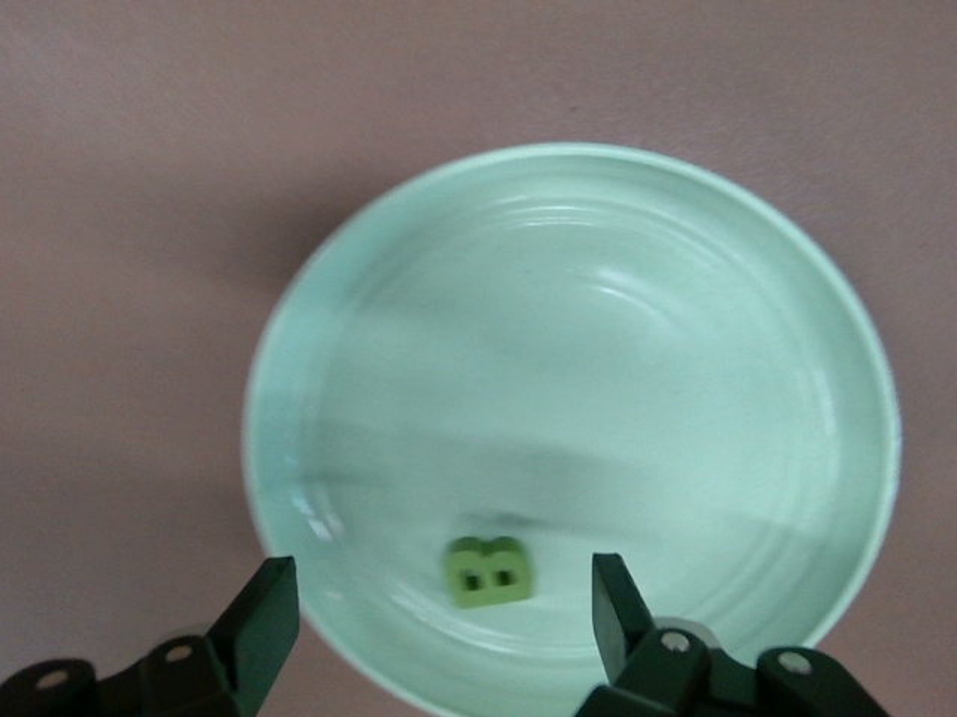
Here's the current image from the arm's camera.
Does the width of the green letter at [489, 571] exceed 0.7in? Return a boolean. True
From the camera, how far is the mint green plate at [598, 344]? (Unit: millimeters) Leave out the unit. 189
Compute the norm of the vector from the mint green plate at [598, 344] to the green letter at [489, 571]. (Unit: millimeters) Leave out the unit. 89
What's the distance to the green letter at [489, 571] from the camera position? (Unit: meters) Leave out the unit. 0.205
